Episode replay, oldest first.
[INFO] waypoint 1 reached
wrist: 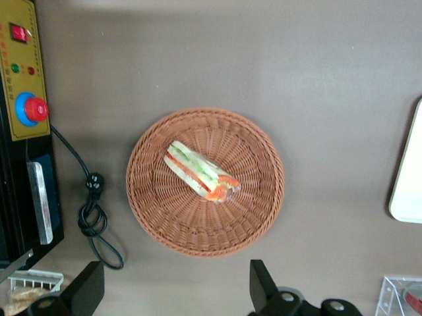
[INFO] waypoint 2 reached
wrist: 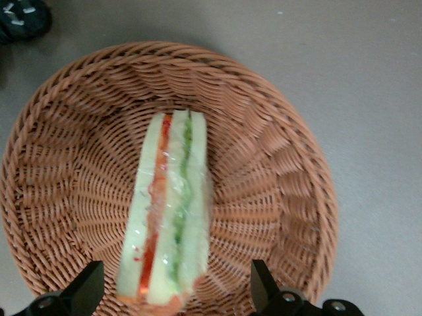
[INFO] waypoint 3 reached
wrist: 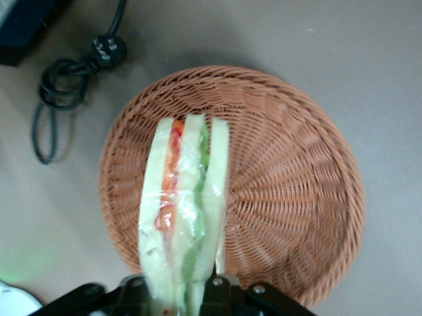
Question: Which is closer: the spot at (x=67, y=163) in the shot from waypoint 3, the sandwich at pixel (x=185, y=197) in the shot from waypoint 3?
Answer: Between the spot at (x=67, y=163) in the shot from waypoint 3 and the sandwich at pixel (x=185, y=197) in the shot from waypoint 3, the lens is nearest to the sandwich at pixel (x=185, y=197) in the shot from waypoint 3.

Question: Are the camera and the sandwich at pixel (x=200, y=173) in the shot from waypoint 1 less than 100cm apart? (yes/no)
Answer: Yes

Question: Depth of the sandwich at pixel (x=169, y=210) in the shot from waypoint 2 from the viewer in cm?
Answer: The picture puts the sandwich at pixel (x=169, y=210) in the shot from waypoint 2 at a depth of 16.5cm.

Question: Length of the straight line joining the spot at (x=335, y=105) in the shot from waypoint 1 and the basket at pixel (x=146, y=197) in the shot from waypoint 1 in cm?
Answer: Measured point to point, the spot at (x=335, y=105) in the shot from waypoint 1 and the basket at pixel (x=146, y=197) in the shot from waypoint 1 are 41.0cm apart.

